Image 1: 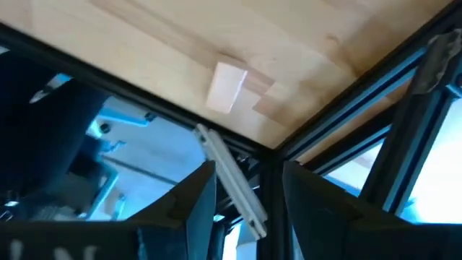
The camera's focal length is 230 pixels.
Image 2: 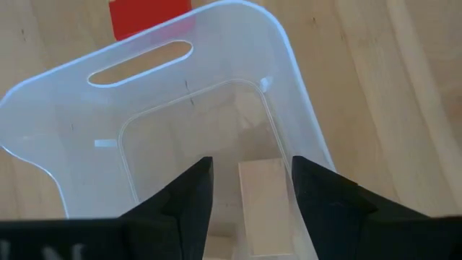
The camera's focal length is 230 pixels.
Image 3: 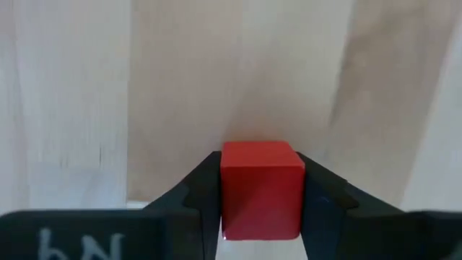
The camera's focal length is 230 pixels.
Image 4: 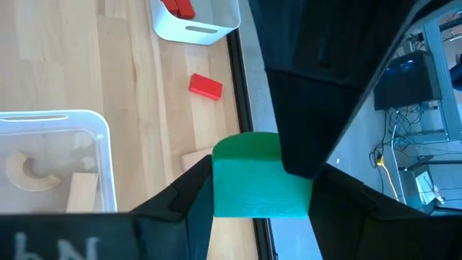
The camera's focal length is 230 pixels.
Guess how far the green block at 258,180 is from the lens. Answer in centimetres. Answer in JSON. {"value_cm": 9.0}
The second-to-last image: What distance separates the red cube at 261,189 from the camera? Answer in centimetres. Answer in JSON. {"value_cm": 8.6}
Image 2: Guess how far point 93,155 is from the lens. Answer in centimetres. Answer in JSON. {"value_cm": 17.4}
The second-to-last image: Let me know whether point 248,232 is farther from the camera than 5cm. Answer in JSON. {"value": true}
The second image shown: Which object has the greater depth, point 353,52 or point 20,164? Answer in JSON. {"value": "point 20,164"}
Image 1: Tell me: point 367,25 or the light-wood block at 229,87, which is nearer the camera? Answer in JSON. {"value": "point 367,25"}
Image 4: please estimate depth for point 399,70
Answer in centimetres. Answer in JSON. {"value_cm": 220.1}
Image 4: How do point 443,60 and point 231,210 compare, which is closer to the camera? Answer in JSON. {"value": "point 231,210"}
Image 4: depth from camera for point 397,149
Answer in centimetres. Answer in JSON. {"value_cm": 242.0}
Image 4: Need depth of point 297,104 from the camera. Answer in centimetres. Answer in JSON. {"value_cm": 6.7}
